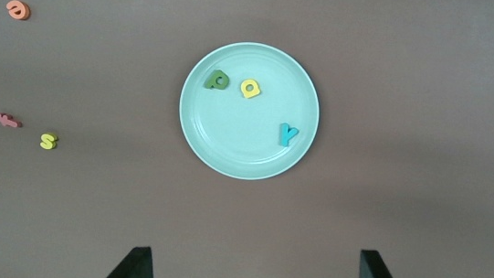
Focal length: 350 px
Input: Left of the end effector or right of it, where's the blue plate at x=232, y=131? Format: JSON
Output: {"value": "left"}
Input: Report the distance the blue plate lies ahead of the fingertips along the gripper's heading. Use millimeters. Format: JSON
Output: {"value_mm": 374}
